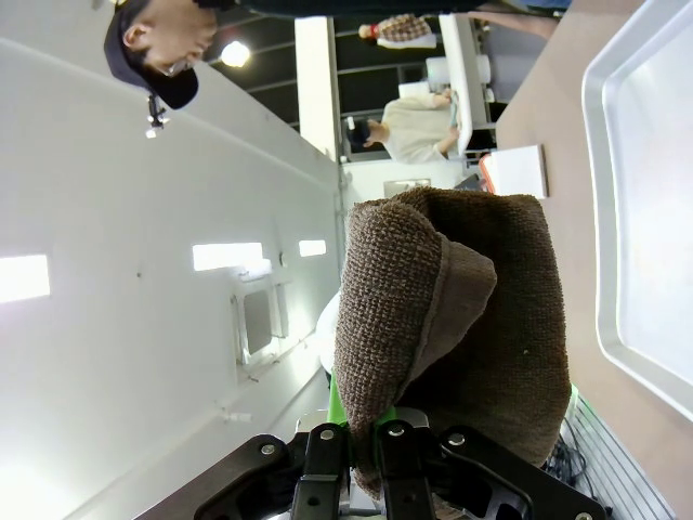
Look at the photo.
Operator: Which is farther out, point 646,471 or point 48,80? Reply in plain English.
Robot: Probably point 48,80.
Operator: ok so point 468,116 and point 659,130, which one is further away from the camera in this shot
Reply in plain English.
Robot: The more distant is point 468,116.
Operator: Which is the closer of the two, point 309,288 or point 66,458? Reply in plain English.
Robot: Point 66,458, I think.
Operator: Tell me if point 27,384 is nearer to the camera than 3 m. Answer yes or no.
Robot: Yes.
